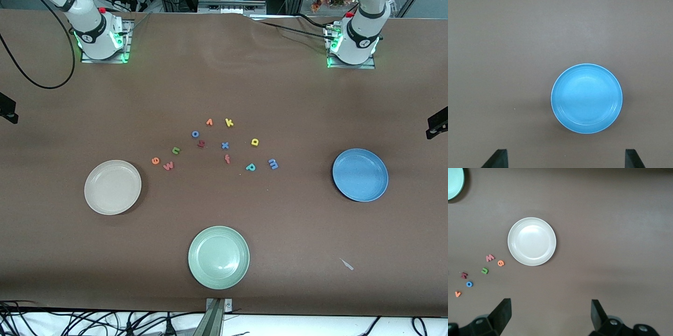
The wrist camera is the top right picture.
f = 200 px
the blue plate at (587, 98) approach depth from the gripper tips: 15.9 inches.
